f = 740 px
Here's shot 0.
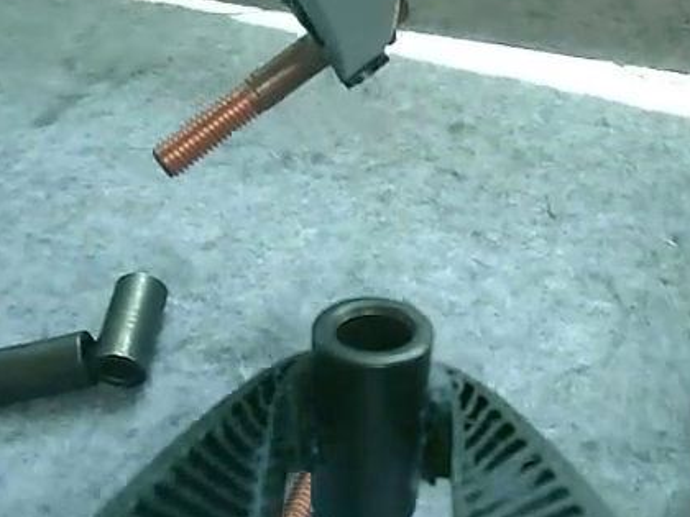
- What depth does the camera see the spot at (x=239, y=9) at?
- 41.1 cm
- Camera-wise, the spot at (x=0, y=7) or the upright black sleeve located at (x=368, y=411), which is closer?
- the upright black sleeve located at (x=368, y=411)
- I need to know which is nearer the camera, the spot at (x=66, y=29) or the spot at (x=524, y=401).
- the spot at (x=524, y=401)
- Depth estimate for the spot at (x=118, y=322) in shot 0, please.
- 24.4 cm
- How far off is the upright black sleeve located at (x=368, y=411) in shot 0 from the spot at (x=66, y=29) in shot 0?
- 36.9 cm
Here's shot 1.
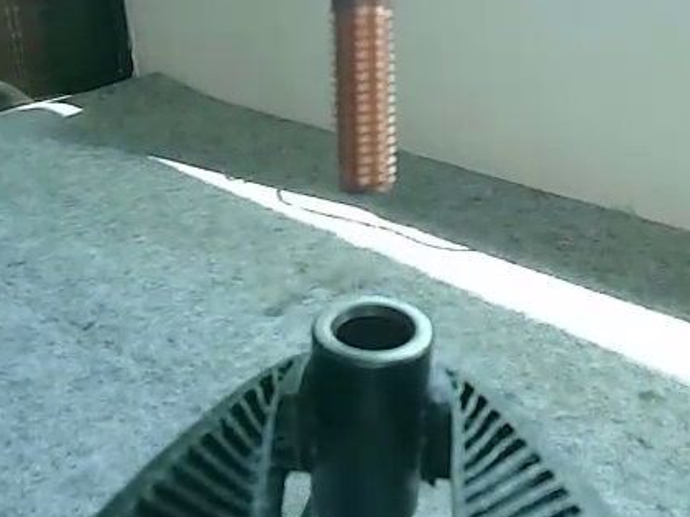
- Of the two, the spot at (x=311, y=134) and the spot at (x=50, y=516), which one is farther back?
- the spot at (x=311, y=134)
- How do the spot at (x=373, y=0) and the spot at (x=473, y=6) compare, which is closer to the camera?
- the spot at (x=373, y=0)
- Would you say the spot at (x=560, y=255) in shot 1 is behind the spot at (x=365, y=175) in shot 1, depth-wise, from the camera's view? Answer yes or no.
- yes
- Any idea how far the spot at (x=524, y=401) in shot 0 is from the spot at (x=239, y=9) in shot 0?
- 28.4 cm
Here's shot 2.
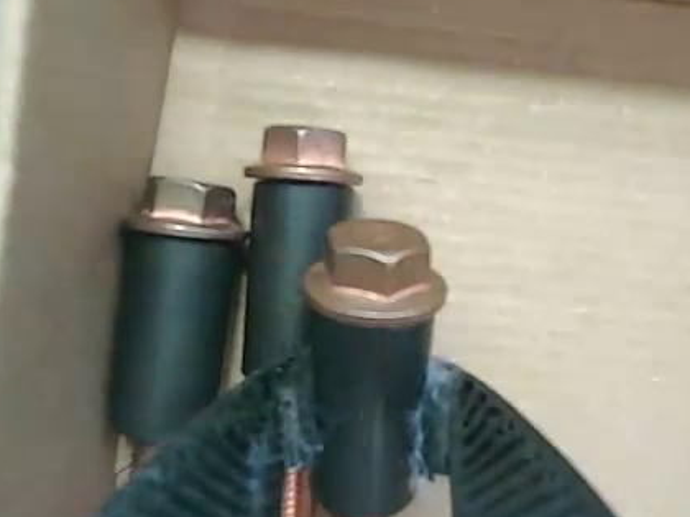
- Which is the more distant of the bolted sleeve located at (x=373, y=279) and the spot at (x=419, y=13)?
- the spot at (x=419, y=13)
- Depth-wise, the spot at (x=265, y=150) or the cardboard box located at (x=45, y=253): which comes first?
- the cardboard box located at (x=45, y=253)
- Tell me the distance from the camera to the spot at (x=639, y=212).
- 14.4 cm
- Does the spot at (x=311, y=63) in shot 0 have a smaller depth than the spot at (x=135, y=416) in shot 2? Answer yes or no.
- no
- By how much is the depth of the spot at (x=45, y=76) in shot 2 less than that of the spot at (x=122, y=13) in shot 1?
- 66.4 cm
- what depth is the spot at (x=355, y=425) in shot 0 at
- 11.4 cm
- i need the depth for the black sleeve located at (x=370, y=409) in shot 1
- 11.1 cm
